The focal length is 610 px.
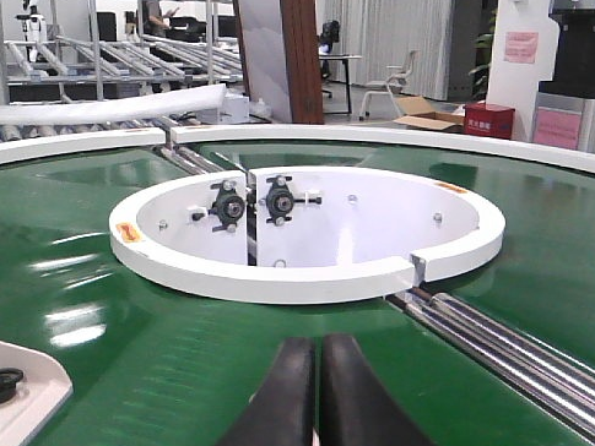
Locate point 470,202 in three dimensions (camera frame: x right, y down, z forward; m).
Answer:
(0.303, -0.035, 1.055)

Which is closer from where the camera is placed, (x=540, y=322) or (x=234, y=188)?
(x=540, y=322)

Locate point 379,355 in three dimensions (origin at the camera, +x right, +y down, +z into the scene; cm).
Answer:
(8.8, 14.2, 64.3)

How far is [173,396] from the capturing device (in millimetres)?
568

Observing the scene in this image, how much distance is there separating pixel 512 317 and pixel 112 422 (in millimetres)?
472

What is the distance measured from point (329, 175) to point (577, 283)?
576 mm

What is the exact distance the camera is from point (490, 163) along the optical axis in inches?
60.33

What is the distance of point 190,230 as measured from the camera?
1143mm

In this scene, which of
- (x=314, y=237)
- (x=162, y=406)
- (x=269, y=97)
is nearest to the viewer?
(x=162, y=406)

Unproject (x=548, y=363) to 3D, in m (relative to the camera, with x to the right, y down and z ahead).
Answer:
(0.264, 0.148, 0.633)

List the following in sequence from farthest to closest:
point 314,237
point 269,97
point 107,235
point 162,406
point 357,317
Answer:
point 269,97, point 314,237, point 107,235, point 357,317, point 162,406

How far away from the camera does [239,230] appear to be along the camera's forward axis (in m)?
1.23

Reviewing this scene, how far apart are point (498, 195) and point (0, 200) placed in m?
0.97

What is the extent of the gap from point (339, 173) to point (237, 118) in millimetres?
1019

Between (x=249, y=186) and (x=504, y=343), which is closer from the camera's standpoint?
(x=504, y=343)

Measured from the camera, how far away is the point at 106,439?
51.1cm

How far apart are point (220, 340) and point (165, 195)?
47.5 centimetres

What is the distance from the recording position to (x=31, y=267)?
2.788ft

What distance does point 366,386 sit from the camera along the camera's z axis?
97 millimetres

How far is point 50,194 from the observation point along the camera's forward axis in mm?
1189

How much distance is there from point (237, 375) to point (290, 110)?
5.754 feet

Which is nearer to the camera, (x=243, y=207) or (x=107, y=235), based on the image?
(x=107, y=235)

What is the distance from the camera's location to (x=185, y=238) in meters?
1.13
